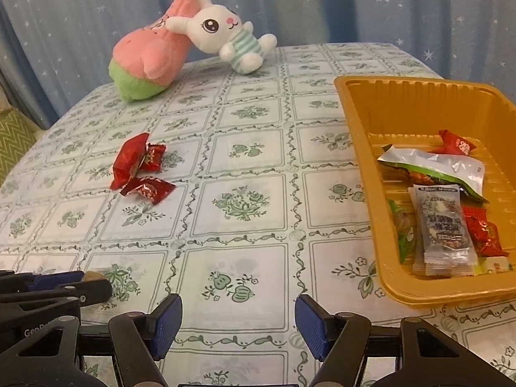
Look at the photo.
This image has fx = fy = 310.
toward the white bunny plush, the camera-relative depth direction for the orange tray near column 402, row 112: farther
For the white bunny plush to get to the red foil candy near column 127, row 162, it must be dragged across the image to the left.
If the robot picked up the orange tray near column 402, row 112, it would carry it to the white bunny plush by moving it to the left in the frame.
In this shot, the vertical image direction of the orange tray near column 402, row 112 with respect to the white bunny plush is down.
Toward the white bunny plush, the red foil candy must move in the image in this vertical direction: up.
